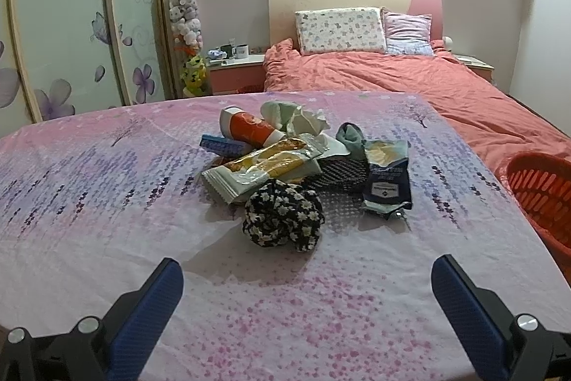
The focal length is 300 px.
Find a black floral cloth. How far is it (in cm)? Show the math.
Pixel: (281, 214)
Opposite edges: (244, 207), (320, 224)
Apparent size = √((320 − 244)² + (224 − 207)²) = 78 px
Real size ≈ 6.8 cm
Depth = focal length × real size / apparent size = 300 × 6.8 / 78 = 26.2 cm
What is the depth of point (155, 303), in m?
0.087
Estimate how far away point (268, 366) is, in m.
0.181
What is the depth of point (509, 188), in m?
0.352
